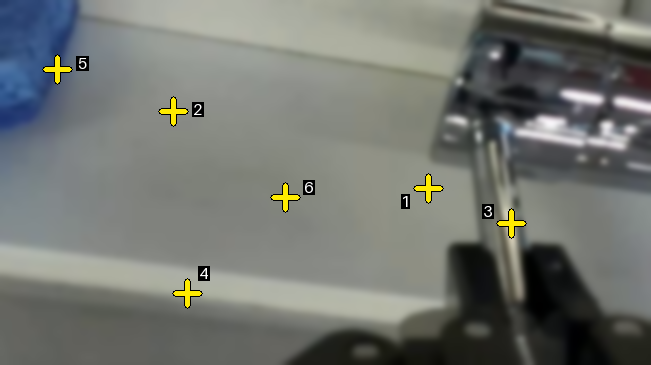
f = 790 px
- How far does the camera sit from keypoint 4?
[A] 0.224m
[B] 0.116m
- A
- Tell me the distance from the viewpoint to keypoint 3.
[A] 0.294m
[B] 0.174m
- B
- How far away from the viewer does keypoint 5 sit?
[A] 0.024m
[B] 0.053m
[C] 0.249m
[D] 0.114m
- C
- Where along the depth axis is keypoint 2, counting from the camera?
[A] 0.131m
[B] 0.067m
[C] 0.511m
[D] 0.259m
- D
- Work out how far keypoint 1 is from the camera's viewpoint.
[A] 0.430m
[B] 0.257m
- B
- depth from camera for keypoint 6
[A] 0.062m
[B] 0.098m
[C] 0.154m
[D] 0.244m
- D
